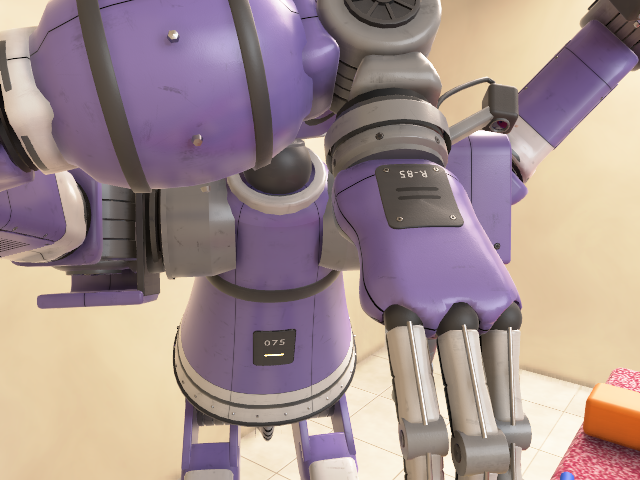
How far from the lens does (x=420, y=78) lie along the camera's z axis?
0.971 ft

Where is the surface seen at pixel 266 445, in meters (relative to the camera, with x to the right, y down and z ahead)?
(-0.186, 0.716, 2.056)

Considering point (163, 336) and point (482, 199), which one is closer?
point (482, 199)

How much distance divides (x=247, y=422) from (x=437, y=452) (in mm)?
680

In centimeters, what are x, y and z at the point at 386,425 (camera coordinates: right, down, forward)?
(24.6, 68.7, 218.6)

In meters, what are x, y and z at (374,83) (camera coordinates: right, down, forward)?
(0.027, -0.078, 0.293)

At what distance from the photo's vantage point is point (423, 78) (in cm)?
29.6

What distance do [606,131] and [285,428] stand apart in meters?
1.653

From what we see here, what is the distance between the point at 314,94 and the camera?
0.320m

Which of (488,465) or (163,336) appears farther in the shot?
(163,336)

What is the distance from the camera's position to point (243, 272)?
2.099ft

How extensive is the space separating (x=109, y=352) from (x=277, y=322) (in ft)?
3.441

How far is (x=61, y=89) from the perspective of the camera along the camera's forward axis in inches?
10.40

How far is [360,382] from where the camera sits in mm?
2516

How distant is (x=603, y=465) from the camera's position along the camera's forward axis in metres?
0.656

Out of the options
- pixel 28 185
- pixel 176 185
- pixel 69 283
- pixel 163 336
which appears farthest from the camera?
pixel 163 336

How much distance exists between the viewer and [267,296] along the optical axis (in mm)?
663

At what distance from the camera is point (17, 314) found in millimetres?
1374

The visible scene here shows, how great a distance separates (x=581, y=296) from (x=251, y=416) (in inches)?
77.77

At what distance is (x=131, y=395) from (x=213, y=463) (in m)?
0.875

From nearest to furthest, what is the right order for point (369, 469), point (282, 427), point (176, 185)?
point (176, 185), point (369, 469), point (282, 427)

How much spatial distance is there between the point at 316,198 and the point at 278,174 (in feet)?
0.163
